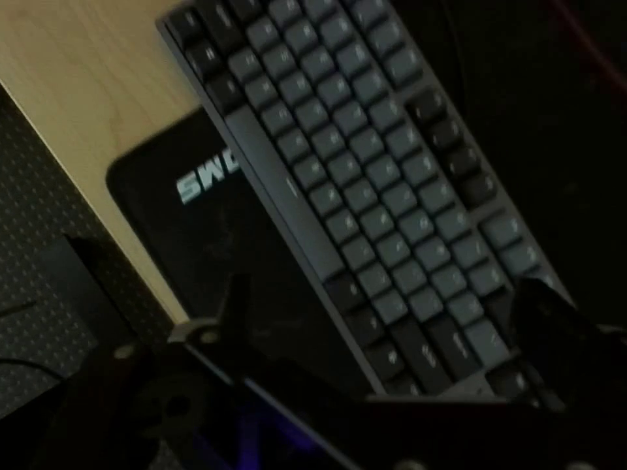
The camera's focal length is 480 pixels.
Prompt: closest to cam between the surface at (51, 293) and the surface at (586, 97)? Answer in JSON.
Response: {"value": "surface at (586, 97)"}

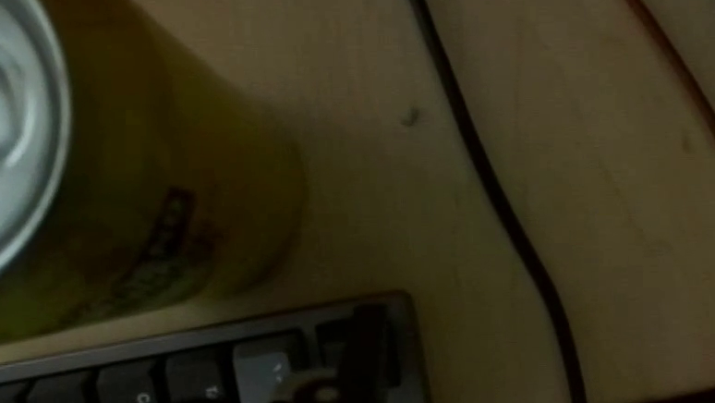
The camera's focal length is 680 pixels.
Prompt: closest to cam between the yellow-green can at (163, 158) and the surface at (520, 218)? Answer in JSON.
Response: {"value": "yellow-green can at (163, 158)"}

